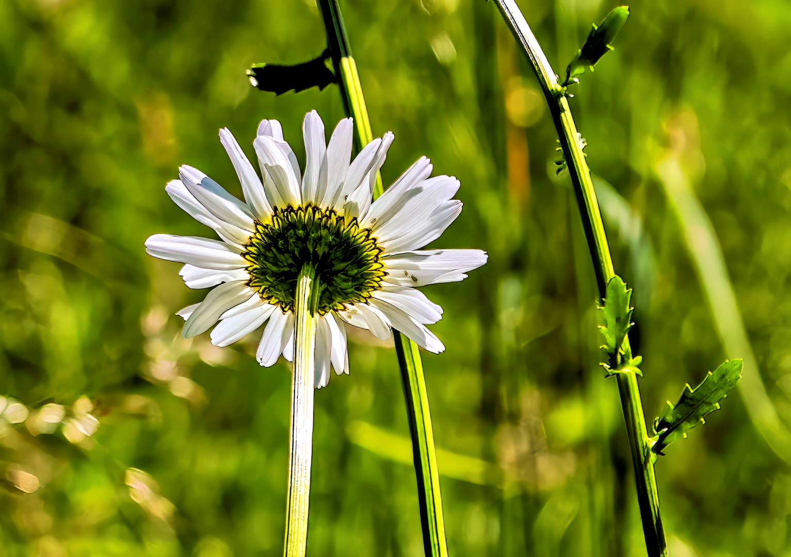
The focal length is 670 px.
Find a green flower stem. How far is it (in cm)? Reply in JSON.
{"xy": [421, 446], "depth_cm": 8.8}
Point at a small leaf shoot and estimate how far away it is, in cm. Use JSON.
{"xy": [618, 329], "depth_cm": 8.4}
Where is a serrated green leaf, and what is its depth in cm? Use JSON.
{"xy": [695, 405], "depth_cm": 8.7}
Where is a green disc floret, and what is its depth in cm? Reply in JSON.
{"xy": [318, 249], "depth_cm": 9.9}
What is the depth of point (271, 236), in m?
0.100
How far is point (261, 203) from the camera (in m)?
0.097
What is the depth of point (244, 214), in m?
0.098
